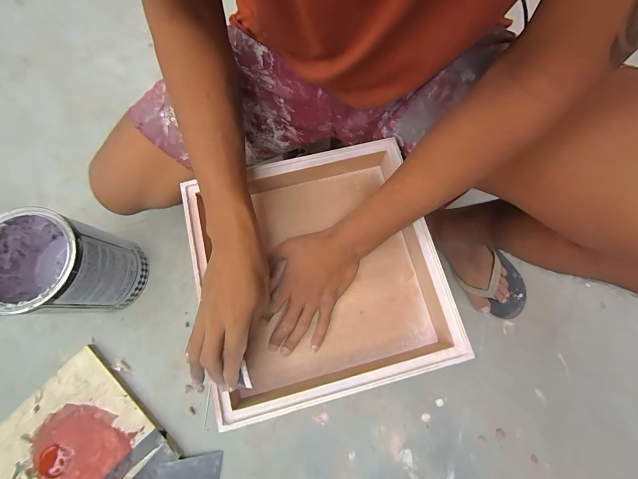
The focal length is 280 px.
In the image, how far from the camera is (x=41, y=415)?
1.755 feet

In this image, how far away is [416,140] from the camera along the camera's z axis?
0.387 meters

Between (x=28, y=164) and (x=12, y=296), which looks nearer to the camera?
(x=12, y=296)

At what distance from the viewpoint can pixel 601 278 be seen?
0.891 feet

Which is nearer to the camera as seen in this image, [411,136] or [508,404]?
[411,136]

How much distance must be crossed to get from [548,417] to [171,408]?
2.451 ft

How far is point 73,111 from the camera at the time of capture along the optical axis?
28.07 inches

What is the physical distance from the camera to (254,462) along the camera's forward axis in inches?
21.67

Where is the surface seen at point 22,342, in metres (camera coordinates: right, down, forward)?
(-0.620, 0.216, 0.587)

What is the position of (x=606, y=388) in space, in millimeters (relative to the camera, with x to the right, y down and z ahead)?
(644, 334, 631)

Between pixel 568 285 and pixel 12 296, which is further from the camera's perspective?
pixel 568 285

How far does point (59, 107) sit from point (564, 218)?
3.372 ft

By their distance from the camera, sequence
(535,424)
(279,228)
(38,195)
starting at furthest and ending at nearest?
(38,195) > (535,424) > (279,228)

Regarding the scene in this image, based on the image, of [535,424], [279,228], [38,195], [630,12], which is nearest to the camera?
[630,12]

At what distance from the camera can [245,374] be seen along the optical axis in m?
0.318

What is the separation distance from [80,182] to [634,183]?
3.008ft

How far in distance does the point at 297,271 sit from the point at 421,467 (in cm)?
48.4

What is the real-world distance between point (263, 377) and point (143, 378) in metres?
0.346

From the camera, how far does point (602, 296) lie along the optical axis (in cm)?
63.8

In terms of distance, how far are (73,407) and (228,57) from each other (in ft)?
2.209

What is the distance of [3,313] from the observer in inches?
15.72

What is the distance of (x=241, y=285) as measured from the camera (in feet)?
0.984

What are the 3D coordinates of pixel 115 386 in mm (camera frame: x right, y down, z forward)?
(-399, 288, 552)
